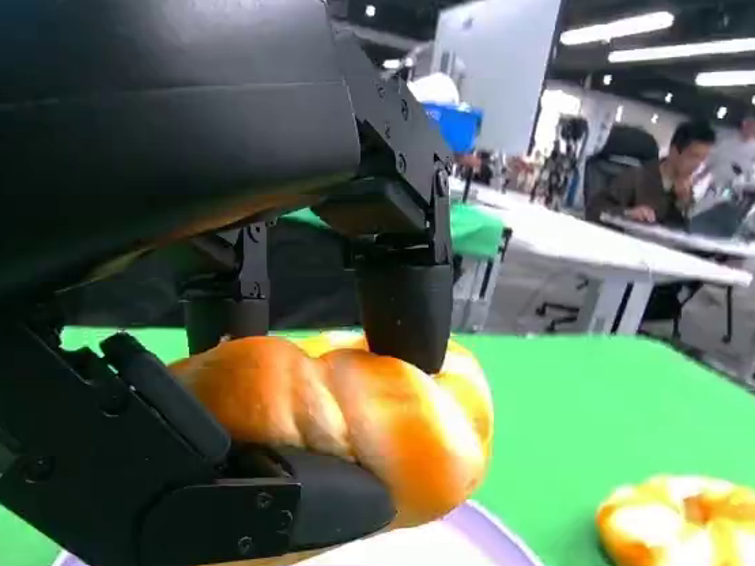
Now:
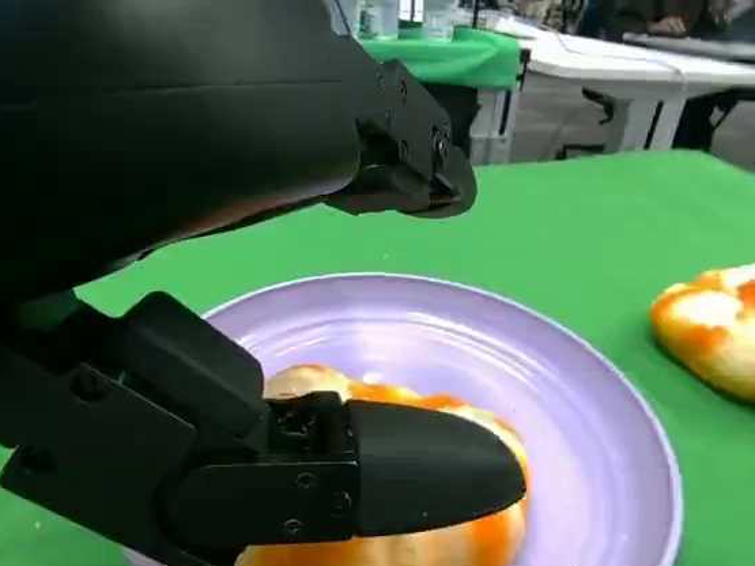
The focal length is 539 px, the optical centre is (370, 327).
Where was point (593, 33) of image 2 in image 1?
[575, 209]
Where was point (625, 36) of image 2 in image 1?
[602, 216]
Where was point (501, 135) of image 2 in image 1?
[481, 298]
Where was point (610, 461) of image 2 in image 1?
out of view
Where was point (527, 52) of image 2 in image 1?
[509, 230]
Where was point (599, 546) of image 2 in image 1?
out of view
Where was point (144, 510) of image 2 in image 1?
on the gripper
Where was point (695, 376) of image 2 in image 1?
out of view
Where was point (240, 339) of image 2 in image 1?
hidden
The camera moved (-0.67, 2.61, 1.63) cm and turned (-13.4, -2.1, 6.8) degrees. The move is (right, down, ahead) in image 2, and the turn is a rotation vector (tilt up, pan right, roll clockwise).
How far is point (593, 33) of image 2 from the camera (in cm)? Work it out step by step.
Same point in image 1: (575, 209)
Lens distortion: small
Without the rotation = (575, 209) rotated by (13.4, 2.1, -6.8) degrees = (593, 36)
Parallax in y = 36 - 33 = 3 px, too small to triangulate
Depth ≈ 256.4 cm
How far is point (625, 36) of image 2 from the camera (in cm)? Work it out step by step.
Same point in image 1: (602, 216)
Lens distortion: small
Without the rotation = (602, 216) rotated by (13.4, 2.1, -6.8) degrees = (623, 40)
Parallax in y = 40 - 36 = 4 px, too small to triangulate
Depth ≈ 232.7 cm
